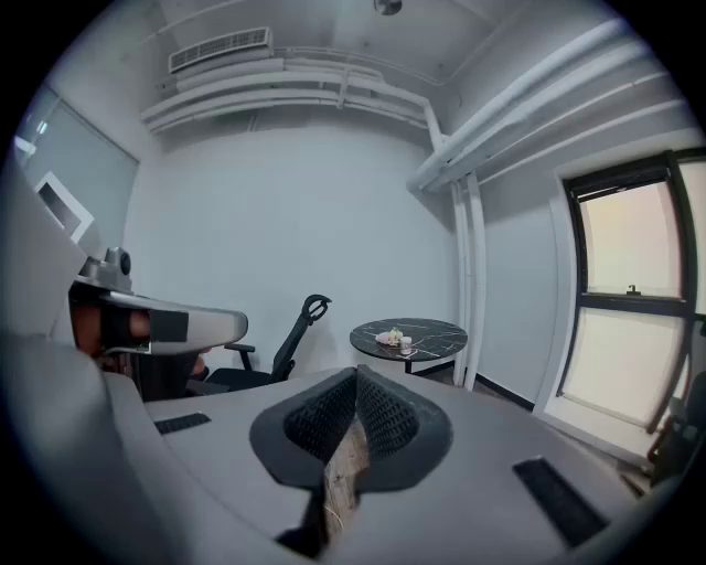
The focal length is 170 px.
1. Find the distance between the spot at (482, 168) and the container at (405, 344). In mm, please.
Somewhere around 1719 mm.
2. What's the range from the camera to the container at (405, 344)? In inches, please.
I'd say 32.5 in.
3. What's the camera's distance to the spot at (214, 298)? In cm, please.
It's about 119.5 cm away.
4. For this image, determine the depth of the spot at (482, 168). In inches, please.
About 45.6 in.
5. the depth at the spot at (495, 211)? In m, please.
It's roughly 1.152 m from the lens.
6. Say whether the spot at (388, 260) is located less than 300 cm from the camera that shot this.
Yep
